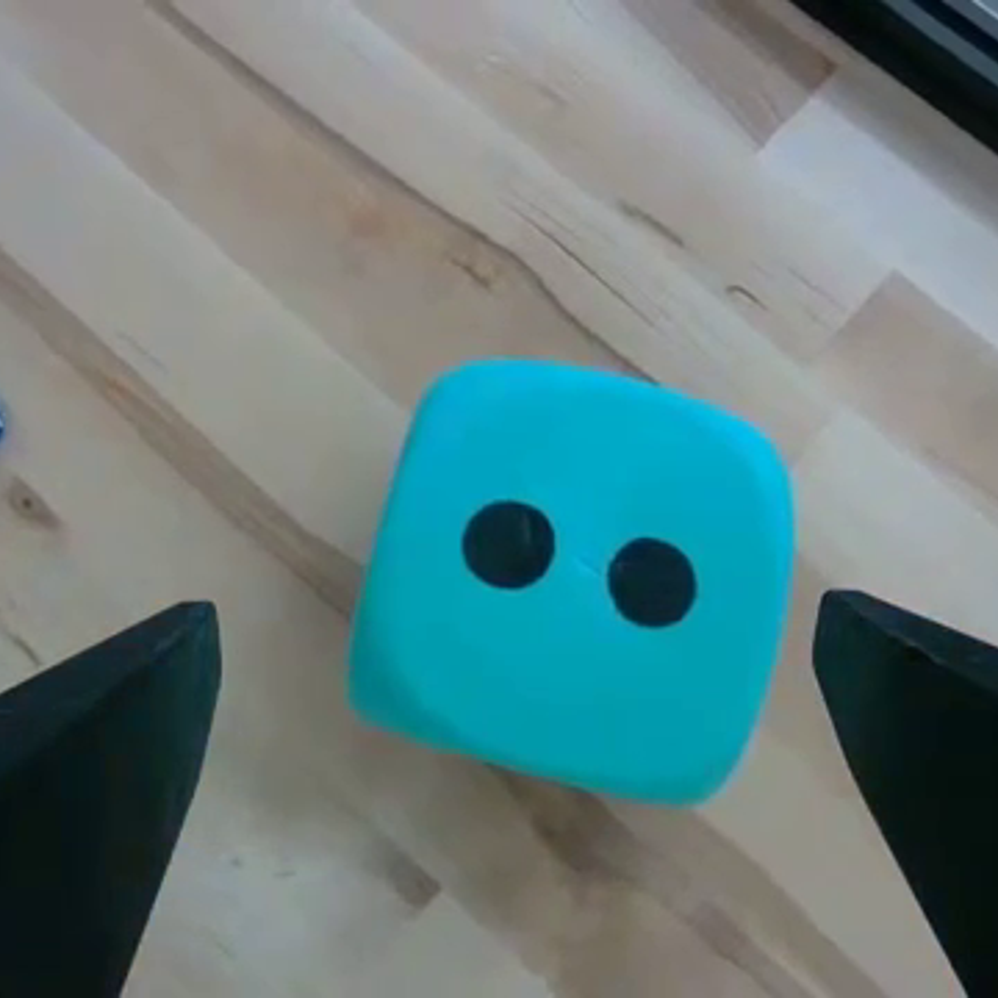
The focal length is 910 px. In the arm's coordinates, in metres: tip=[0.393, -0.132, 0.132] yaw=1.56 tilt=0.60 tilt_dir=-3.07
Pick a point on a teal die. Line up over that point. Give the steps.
Teal die: pixel (569, 586)
Going straight down, the gripper lands at: (529, 670)
Offset right in the picture ≈ 0.008 m
Offset up in the picture ≈ 0.016 m
Picture right, in the arm's axes = (cos(yaw), sin(yaw)) = (cos(1.56), sin(1.56)) = (0.011, 1.000)
Picture up, in the arm's axes = (-sin(yaw), cos(yaw)) = (-1.000, 0.011)
Move = offset right · picture right + offset up · picture up = 0.008 · (0.011, 1.000) + 0.016 · (-1.000, 0.011) = (-0.016, 0.008) m
Goal = tip + move = (0.393, -0.132) + (-0.016, 0.008) = (0.377, -0.124) m
Length of the move = √((-0.016)² + 0.008²) = 0.018 m
Lined up before the move (within 0.02 m)? 0.018 < 0.02, so yes
